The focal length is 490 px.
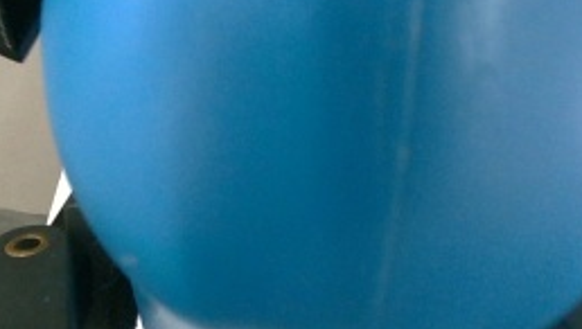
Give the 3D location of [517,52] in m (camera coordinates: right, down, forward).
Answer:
(0.022, -0.011, 0.051)

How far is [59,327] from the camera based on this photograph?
59 millimetres

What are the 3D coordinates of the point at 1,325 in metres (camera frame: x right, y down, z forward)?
(-0.036, 0.020, 0.058)

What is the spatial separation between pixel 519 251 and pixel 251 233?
0.030m

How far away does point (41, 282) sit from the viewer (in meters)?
0.066

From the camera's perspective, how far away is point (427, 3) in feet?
0.157

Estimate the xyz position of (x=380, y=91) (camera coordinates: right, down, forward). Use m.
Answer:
(0.009, -0.007, 0.050)

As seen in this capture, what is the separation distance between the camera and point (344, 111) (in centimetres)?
5.0

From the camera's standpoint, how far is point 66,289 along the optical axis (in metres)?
0.066

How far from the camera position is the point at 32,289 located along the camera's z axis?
0.065 m

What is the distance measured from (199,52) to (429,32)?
2.2 cm

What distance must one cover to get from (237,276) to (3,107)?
115.1cm

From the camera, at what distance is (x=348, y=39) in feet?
0.158

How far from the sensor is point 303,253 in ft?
0.179

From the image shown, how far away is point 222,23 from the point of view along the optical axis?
4.7 cm
